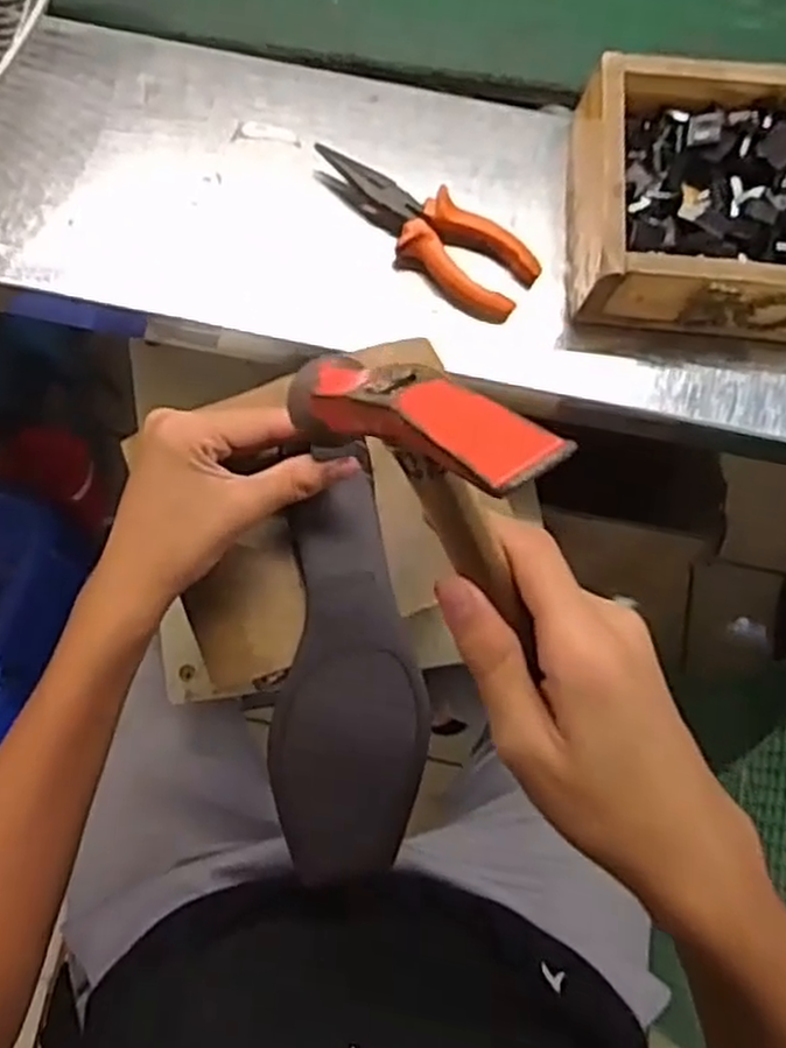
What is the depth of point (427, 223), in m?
0.52
